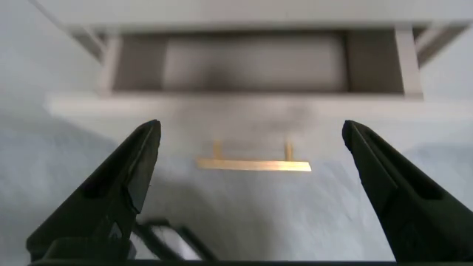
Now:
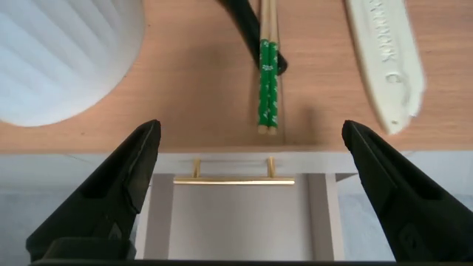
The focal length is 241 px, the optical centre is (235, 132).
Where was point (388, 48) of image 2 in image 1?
out of view
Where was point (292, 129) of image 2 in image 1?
moved
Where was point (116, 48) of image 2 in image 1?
out of view
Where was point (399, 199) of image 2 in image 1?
on the gripper
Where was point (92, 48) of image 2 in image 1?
out of view
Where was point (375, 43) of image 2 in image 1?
out of view
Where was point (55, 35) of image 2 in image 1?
out of view
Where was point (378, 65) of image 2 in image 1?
out of view
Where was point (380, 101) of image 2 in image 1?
out of view
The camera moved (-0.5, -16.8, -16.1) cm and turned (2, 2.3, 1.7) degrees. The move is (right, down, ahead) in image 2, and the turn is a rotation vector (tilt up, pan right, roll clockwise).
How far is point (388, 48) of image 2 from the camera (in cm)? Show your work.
Same point in image 1: out of view, so can't triangulate
Estimated depth ≈ 20.2 cm
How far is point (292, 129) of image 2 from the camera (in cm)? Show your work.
Same point in image 1: it moved, so can't triangulate
Estimated depth ≈ 19.5 cm
